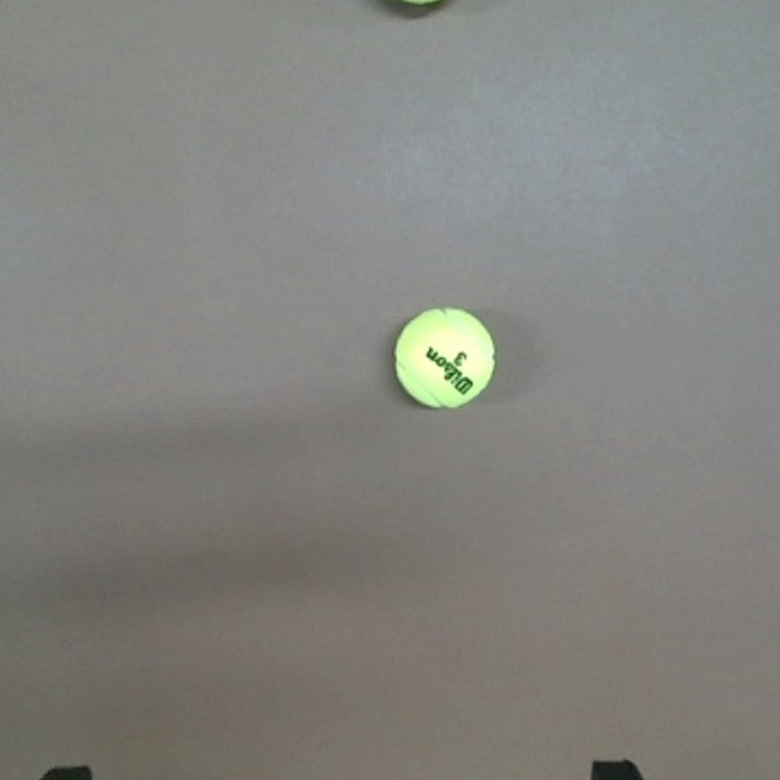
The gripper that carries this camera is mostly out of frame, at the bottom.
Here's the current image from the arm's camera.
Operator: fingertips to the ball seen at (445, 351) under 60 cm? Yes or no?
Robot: Yes.
